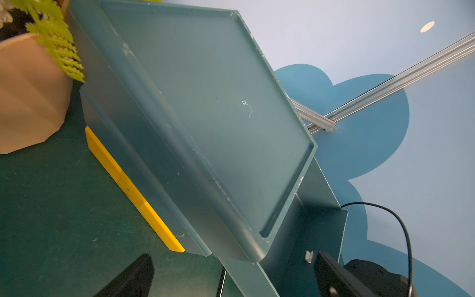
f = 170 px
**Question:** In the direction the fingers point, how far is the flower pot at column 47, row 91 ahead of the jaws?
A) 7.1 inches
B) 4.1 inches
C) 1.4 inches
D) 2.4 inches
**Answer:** B

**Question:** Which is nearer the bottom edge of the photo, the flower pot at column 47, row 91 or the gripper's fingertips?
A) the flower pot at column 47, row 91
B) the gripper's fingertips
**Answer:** B

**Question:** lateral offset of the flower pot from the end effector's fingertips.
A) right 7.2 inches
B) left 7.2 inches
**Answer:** B

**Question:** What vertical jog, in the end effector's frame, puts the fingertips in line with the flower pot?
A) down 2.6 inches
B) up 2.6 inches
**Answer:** B

